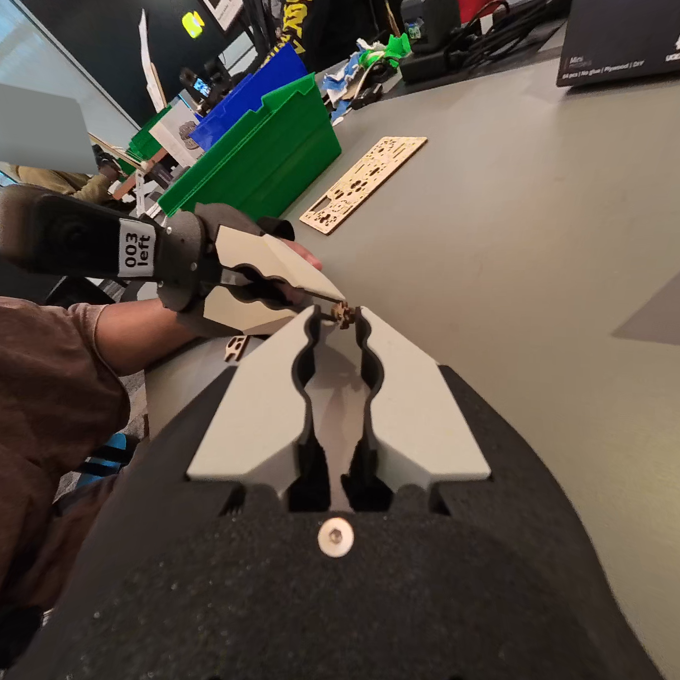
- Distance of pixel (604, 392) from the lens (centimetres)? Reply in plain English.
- It's about 13.5 cm away.
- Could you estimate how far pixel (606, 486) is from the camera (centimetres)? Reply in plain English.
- Its depth is about 11.8 cm.
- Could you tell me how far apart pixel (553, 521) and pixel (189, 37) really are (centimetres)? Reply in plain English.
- It comes to 417.2 cm.
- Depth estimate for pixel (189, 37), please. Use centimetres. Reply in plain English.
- 270.2 cm.
